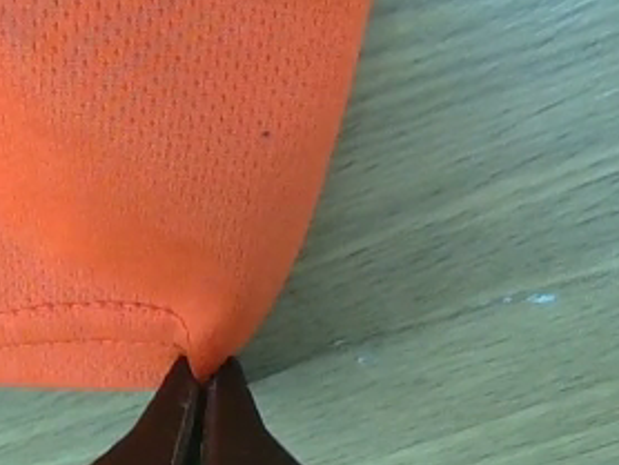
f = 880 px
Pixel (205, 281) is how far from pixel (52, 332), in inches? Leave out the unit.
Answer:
1.2
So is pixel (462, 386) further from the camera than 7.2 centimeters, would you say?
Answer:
Yes.
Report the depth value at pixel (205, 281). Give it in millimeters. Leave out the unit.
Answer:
131
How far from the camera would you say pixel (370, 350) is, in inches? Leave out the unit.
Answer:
5.7
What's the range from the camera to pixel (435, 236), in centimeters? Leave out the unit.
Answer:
13.1
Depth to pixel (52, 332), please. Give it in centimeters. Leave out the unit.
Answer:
14.1
